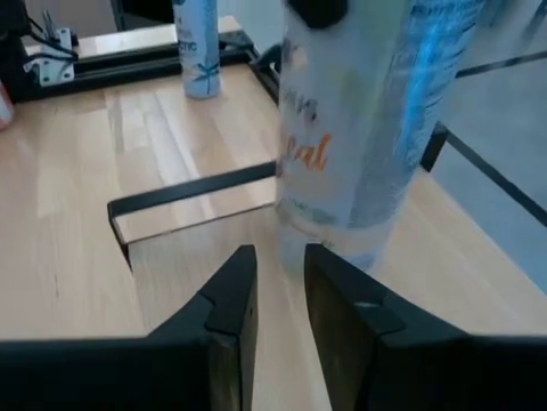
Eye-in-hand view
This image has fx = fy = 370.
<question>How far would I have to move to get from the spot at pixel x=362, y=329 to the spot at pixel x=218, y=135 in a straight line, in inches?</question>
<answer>Approximately 18.3in</answer>
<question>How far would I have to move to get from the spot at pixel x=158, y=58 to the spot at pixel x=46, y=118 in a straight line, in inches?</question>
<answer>Approximately 8.7in</answer>
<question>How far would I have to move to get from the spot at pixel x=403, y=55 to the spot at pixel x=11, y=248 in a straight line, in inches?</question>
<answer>Approximately 16.3in</answer>
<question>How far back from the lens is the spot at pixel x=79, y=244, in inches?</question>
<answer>Approximately 14.7in</answer>
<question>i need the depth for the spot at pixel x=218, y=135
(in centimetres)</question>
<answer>Approximately 50.7cm</answer>
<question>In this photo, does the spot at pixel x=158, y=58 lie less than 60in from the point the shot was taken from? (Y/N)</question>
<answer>Y</answer>
